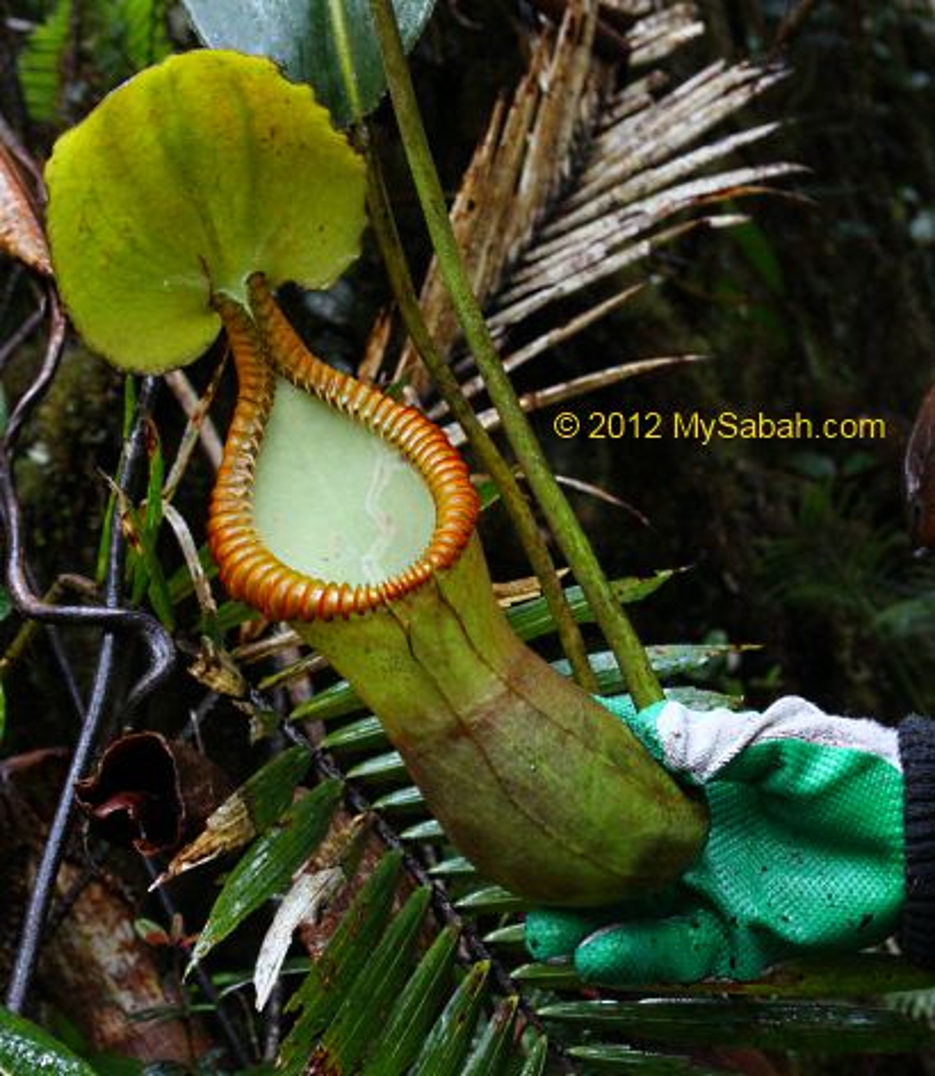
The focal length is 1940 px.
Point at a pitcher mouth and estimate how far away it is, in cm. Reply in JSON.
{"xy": [368, 411], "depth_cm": 72.6}
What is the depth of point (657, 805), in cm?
67.4
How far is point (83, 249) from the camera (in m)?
0.67
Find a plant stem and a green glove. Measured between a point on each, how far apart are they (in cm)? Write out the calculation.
Plant stem: pixel (470, 422), depth ≈ 75.0 cm
Green glove: pixel (755, 849), depth ≈ 73.4 cm
Offset across the image ≈ 19.5 cm
Depth offset = 75.0 - 73.4 = 1.6 cm
Straight-line distance = sqrt(offset across the image^2 + depth offset^2) = sqrt(19.5^2 + 1.6^2) = 19.6 cm
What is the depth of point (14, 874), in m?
0.95
